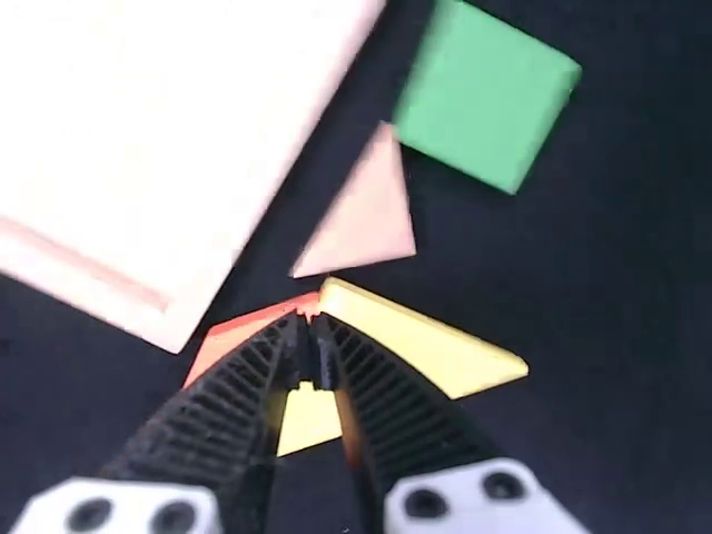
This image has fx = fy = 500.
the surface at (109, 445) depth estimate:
16.2 cm.
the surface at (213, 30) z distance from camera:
12.6 cm.
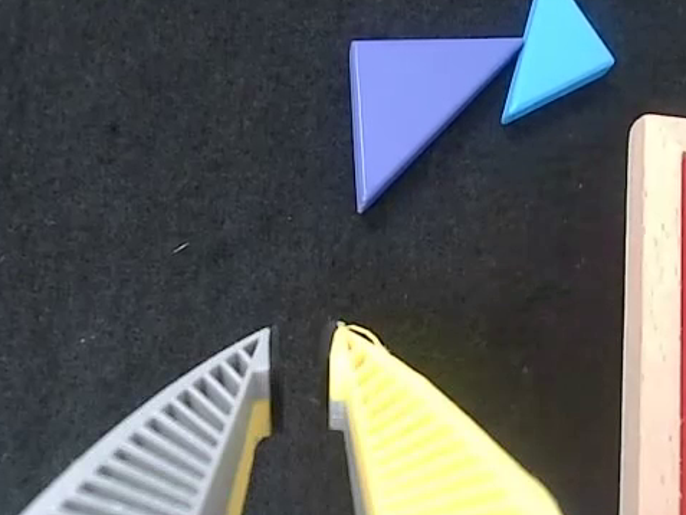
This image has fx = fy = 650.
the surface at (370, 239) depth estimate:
17.3 cm.
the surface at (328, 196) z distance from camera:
17.5 cm.
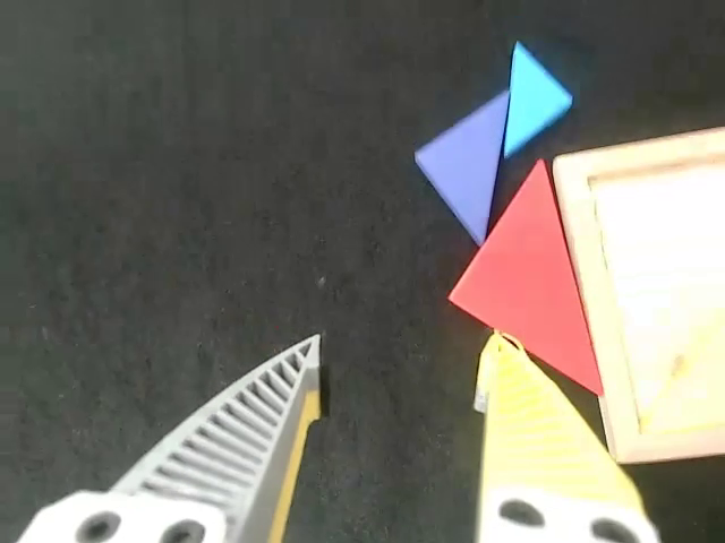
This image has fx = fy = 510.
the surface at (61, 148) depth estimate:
24.3 cm.
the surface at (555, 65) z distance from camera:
21.4 cm.
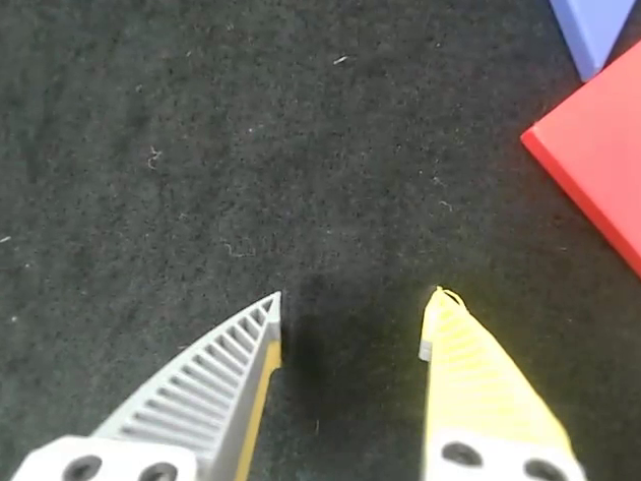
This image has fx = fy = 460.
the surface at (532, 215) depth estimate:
13.5 cm.
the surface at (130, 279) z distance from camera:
13.6 cm.
